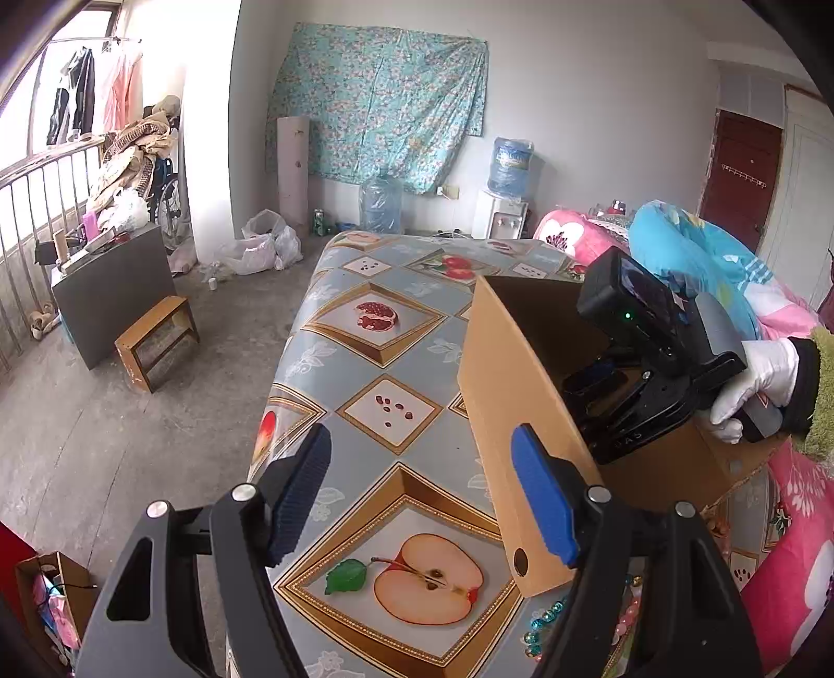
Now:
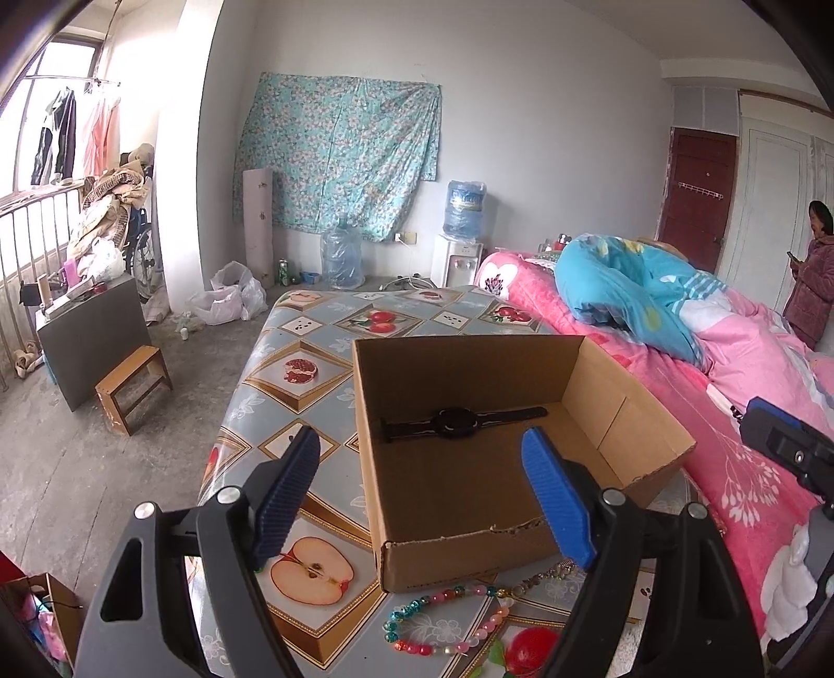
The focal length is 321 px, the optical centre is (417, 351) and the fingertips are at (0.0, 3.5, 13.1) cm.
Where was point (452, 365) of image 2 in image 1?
[574, 316]
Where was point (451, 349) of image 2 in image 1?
[578, 297]
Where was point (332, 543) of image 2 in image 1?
[452, 540]
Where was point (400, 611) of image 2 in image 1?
[542, 617]
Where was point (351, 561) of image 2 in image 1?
[477, 561]
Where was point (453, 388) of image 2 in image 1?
[571, 344]
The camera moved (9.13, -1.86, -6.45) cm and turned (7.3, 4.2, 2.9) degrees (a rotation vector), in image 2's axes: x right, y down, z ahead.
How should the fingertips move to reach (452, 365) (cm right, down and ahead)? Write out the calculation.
In image 1: (574, 316)
Lens distortion: too large to triangulate
Estimated depth: about 36.9 cm
Right of the camera = (x - centre x) * depth / focal length = (452 - 417) * 36.9 / 321 = 4.0 cm
Down from the camera = (y - centre y) * depth / focal length = (365 - 351) * 36.9 / 321 = 1.6 cm
Offset = (right, down, depth) - fingertips = (4.0, 1.6, 36.9) - (0.0, 3.5, 13.1) = (4.0, -1.9, 23.8) cm
Between the fingers? no
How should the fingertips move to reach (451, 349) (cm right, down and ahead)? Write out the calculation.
In image 1: (578, 297)
Lens distortion: too large to triangulate
Estimated depth: about 35.9 cm
Right of the camera = (x - centre x) * depth / focal length = (451 - 417) * 35.9 / 321 = 3.8 cm
Down from the camera = (y - centre y) * depth / focal length = (349 - 351) * 35.9 / 321 = -0.2 cm
Offset = (right, down, depth) - fingertips = (3.8, -0.2, 35.9) - (0.0, 3.5, 13.1) = (3.8, -3.7, 22.8) cm
Between the fingers? no
